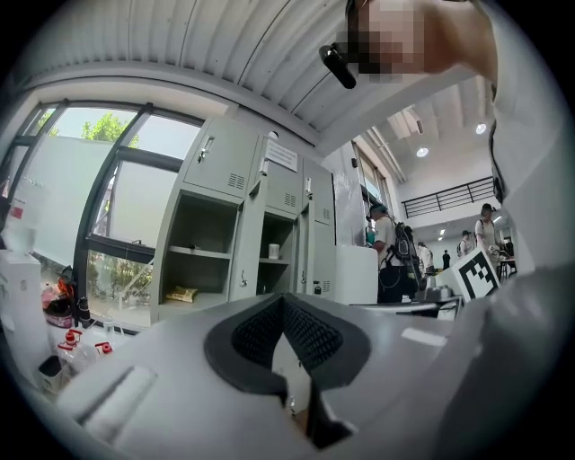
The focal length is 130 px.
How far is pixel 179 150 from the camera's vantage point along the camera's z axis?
1050 millimetres

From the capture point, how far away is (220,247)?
2.222 ft

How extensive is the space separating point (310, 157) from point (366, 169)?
359.3 centimetres

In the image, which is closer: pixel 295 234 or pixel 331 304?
pixel 331 304

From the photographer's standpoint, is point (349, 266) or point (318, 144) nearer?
point (349, 266)

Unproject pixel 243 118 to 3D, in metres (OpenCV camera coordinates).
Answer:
(-0.470, -1.201, 1.194)

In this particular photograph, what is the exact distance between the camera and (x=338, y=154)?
2.176 meters

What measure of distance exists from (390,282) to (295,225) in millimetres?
1040

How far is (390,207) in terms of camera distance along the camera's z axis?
4896 mm

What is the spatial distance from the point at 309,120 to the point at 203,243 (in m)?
1.944

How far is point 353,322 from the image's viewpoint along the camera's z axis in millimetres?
61

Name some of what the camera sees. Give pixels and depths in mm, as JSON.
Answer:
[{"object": "lockers", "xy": [225, 225], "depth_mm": 707}]

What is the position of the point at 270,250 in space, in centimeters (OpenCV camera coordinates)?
(-8.4, 11.0, 68.1)

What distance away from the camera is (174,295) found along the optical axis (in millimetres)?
411

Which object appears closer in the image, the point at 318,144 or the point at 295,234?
the point at 295,234

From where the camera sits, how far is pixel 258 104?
47.04 inches

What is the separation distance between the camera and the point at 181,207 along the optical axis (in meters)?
0.564

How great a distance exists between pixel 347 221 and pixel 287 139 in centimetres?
123.9
